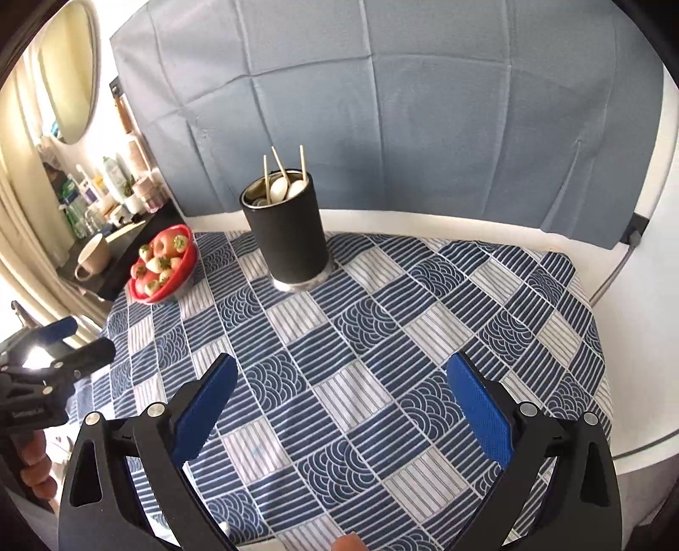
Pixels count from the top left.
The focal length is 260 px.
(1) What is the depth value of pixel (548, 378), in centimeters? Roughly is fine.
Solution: Approx. 26cm.
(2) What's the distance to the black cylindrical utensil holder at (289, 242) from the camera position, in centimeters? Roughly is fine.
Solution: Approx. 35cm.
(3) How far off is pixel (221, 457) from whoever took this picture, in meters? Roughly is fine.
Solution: Approx. 0.26m.
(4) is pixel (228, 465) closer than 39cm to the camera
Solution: Yes.
